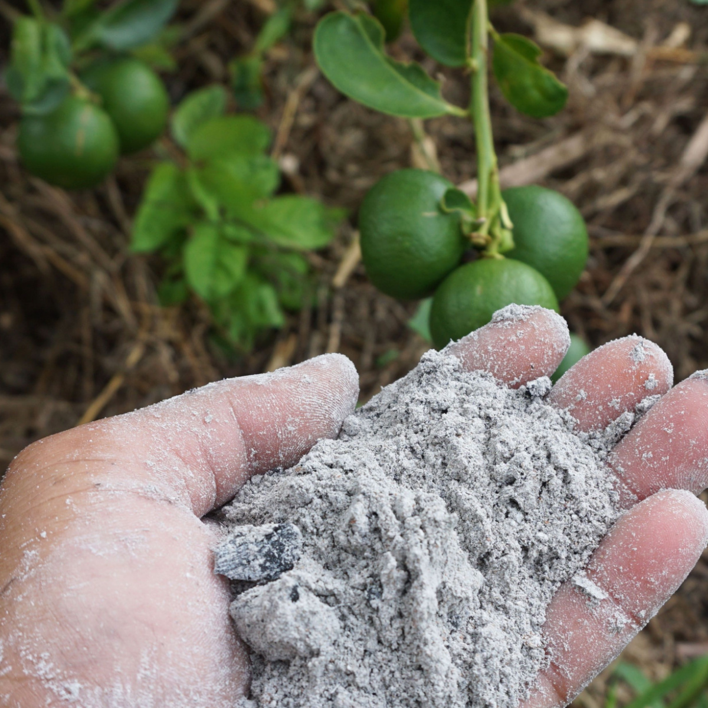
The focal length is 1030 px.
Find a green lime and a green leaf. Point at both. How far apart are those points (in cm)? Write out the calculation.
Green lime: pixel (484, 295), depth ~ 34.0 cm
Green leaf: pixel (374, 68), depth ~ 37.9 cm
Offset in the image plane ~ 9.2 cm
Depth offset = 37.9 - 34.0 = 3.9 cm
Straight-line distance = sqrt(offset in the image plane**2 + depth offset**2) = sqrt(9.2**2 + 3.9**2) = 10.0 cm
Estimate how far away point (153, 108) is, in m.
0.47
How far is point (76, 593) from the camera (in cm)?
29.4
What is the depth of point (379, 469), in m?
0.32
